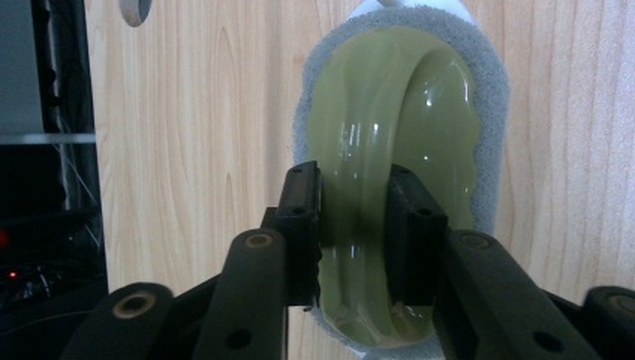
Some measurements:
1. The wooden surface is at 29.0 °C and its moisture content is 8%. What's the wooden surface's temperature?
29.0 °C
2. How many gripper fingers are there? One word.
Two
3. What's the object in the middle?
A scrubbing sponge with a handle
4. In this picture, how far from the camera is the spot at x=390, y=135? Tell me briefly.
It's about 93mm away.
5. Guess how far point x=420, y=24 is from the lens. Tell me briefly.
Its depth is about 109mm.
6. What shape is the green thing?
It is a rounded oblong with wavy edges.
